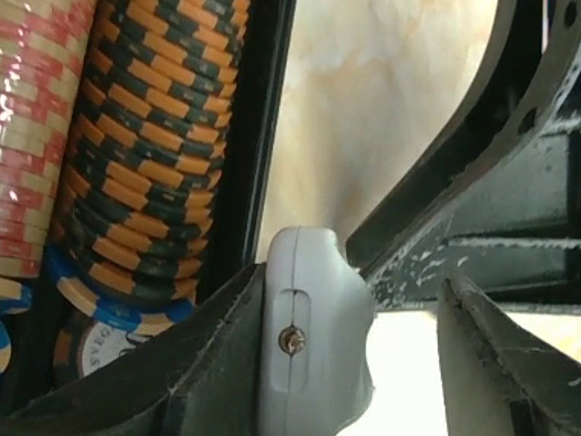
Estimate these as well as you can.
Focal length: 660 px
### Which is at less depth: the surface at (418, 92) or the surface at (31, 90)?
the surface at (31, 90)

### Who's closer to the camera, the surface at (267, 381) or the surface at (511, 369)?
the surface at (511, 369)

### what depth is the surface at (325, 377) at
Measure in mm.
121 mm

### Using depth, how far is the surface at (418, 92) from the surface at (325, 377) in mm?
200 mm

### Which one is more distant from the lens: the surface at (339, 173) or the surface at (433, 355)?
the surface at (433, 355)

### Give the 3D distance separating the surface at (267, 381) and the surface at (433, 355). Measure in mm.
194 mm

